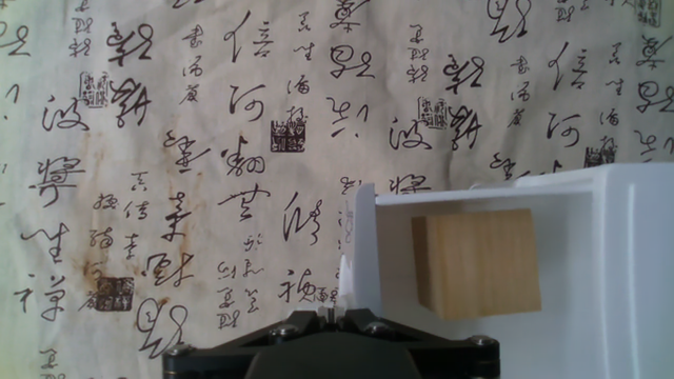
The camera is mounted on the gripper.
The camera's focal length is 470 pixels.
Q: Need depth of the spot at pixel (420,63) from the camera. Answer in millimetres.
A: 446 millimeters
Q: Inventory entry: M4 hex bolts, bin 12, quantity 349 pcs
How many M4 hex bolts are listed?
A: 349 pcs
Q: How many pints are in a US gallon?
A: 8 pints
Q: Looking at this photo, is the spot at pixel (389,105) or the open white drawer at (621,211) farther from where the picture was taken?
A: the spot at pixel (389,105)
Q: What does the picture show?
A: A black gripper is in front of a white open container holding a wooden block, on a cloth printed with East Asian calligraphy.
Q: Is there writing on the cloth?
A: Yes, dark calligraphy.
